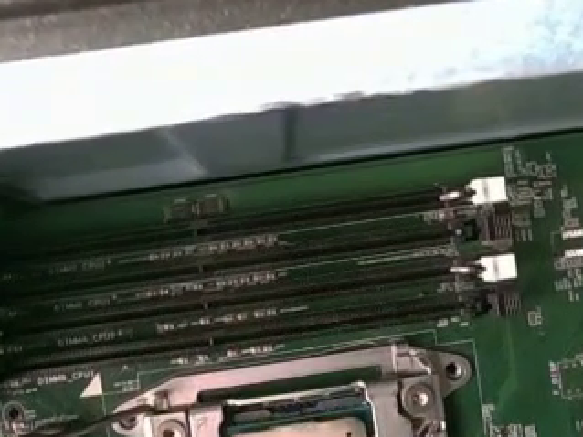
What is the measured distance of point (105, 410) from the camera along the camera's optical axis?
0.674 feet

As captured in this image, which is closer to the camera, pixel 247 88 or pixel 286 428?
pixel 247 88

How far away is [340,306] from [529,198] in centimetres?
6.3

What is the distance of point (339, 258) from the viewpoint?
0.670 ft

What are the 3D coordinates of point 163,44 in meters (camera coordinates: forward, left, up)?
(0.058, 0.010, 0.014)

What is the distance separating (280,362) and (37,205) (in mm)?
80

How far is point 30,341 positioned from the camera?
0.204m

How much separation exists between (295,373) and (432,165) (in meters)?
0.071

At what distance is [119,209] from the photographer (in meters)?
0.206

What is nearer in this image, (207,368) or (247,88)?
(247,88)

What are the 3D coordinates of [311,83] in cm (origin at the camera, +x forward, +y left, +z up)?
(5.8, -0.2, 1.1)

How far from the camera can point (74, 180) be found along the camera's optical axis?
7.64 inches

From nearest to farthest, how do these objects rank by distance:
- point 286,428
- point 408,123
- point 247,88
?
1. point 247,88
2. point 408,123
3. point 286,428

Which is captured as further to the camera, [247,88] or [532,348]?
[532,348]

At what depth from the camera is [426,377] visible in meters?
0.200

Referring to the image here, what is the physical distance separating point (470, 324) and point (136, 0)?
0.168 m

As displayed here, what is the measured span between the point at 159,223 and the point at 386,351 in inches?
2.90

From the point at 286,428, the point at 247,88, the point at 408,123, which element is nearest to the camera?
the point at 247,88

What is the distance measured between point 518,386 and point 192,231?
10.4 cm

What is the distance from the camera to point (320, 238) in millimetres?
205

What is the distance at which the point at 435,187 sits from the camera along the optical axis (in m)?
0.204

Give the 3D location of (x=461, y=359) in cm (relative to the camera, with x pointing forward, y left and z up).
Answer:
(20.4, -4.9, -4.0)

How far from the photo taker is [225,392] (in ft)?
0.667
